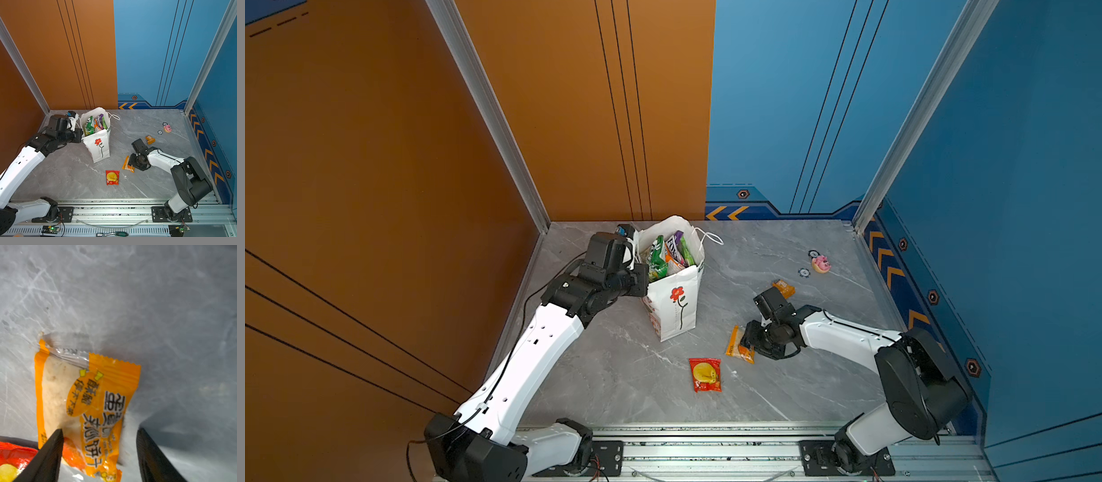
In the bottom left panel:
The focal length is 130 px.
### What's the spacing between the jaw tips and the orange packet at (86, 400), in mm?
31 millimeters

